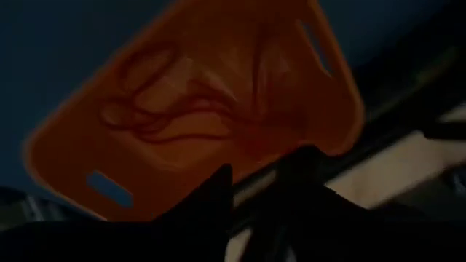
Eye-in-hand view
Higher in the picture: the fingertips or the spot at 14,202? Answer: the fingertips
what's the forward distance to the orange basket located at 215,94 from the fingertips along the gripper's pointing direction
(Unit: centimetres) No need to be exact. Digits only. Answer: 6
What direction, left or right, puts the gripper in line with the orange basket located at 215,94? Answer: left
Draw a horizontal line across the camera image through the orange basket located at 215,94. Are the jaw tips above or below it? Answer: below
